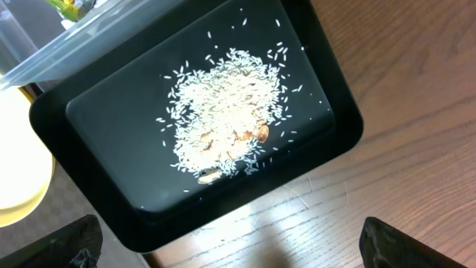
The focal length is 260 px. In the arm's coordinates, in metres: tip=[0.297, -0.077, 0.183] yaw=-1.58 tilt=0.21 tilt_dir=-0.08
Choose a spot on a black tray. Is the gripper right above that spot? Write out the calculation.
Black tray: at (94, 116)
Spot straight below the gripper: (225, 136)
Gap right in the picture ≈ -0.139 m
Gap up in the picture ≈ 0.022 m
Picture right, in the arm's axes = (cos(yaw), sin(yaw)) = (cos(-1.58), sin(-1.58)) = (-0.009, -1.000)
Picture up, in the arm's axes = (-sin(yaw), cos(yaw)) = (1.000, -0.009)
Move = gap right × picture right + gap up × picture up = -0.139 × (-0.009, -1.000) + 0.022 × (1.000, -0.009) = (0.023, 0.139) m
Target = tip + move = (0.297, -0.077) + (0.023, 0.139) = (0.320, 0.062) m
Length of the move = √(0.023² + 0.139²) = 0.141 m
Lined up (within 0.02 m)? 0.141 ≥ 0.02, so no
